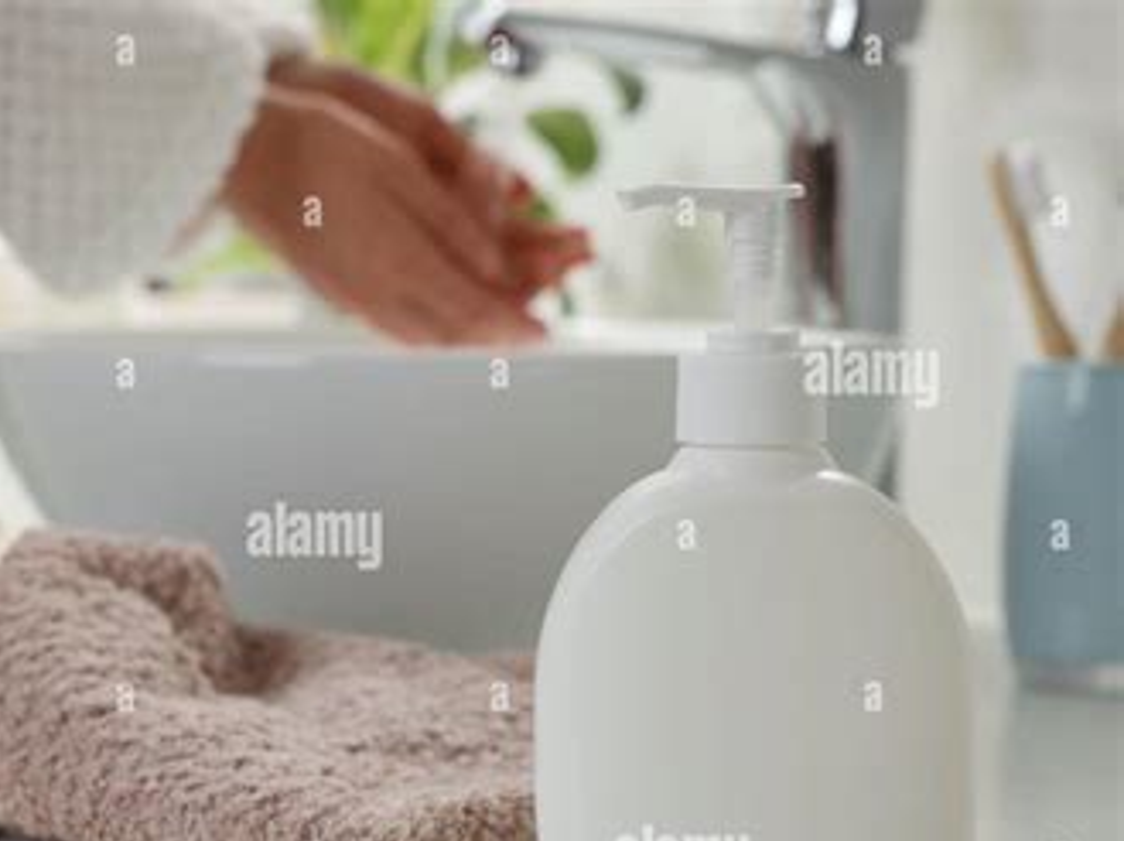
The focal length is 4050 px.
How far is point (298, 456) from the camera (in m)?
1.34
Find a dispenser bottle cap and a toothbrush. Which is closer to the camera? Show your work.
Dispenser bottle cap: pixel (749, 346), depth ~ 94.2 cm
Toothbrush: pixel (1023, 244), depth ~ 155.1 cm
Comparison: 94.2 < 155.1
Answer: dispenser bottle cap
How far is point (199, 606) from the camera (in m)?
1.19
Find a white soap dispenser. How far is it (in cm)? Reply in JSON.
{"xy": [756, 692], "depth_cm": 93.0}
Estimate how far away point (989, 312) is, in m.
1.81
